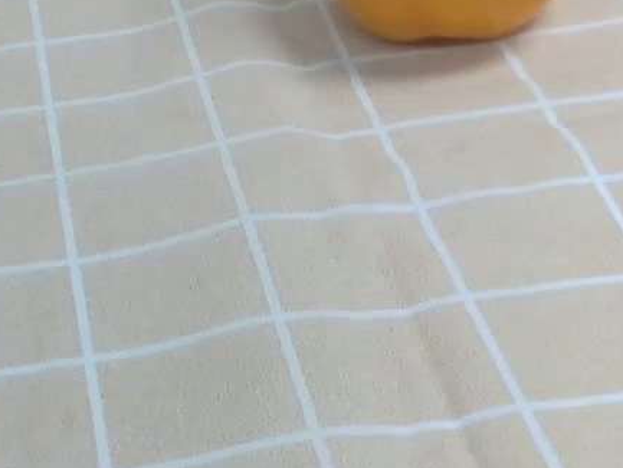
- The spot at pixel x=474, y=156 and the spot at pixel x=266, y=414: which is further from the camera?
= spot at pixel x=474, y=156
- The spot at pixel x=491, y=215 and the spot at pixel x=413, y=421: which is further from the camera?
= spot at pixel x=491, y=215
- The spot at pixel x=22, y=239 — depth? Answer in centimeters. Leave out the unit.
= 36
- please estimate depth for the spot at pixel x=66, y=170
Answer in centimeters. Leave out the unit.
= 38
- Looking at this photo, what's the depth of the spot at pixel x=272, y=303? Answer in centimeters. Leave out the unit.
= 33
- How much is the distance from the spot at pixel x=491, y=215 to the spot at pixel x=266, y=414? Answer in centimeters. Leave out the unit.
= 10
- I'd like to know the distance between the spot at pixel x=272, y=303 and the spot at pixel x=474, y=156. Answer in centimeters. Leave out the unit.
= 8
